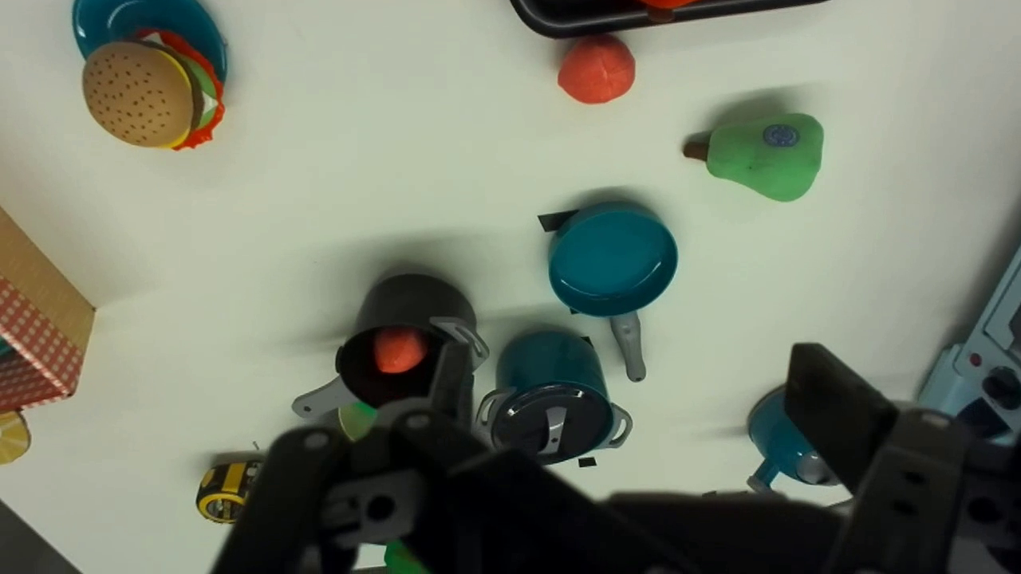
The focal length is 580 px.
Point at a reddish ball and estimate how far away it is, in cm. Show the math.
Position in the image: (597, 68)
Opposite edges: (561, 69), (634, 69)
Apparent size = 634 - 561 = 73 px
Real size ≈ 5.0 cm
Depth = focal length · real size / apparent size = 580 · 5.0 / 73 = 39.7 cm
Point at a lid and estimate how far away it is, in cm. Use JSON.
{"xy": [551, 421], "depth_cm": 52.4}
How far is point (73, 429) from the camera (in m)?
0.643
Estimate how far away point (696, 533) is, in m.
0.088
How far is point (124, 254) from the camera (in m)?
0.514
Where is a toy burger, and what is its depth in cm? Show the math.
Position in the image: (150, 84)
Opposite edges: (149, 146), (157, 30)
Apparent size = √((157 - 149)² + (146 - 30)²) = 116 px
Real size ≈ 8.1 cm
Depth = focal length · real size / apparent size = 580 · 8.1 / 116 = 40.5 cm
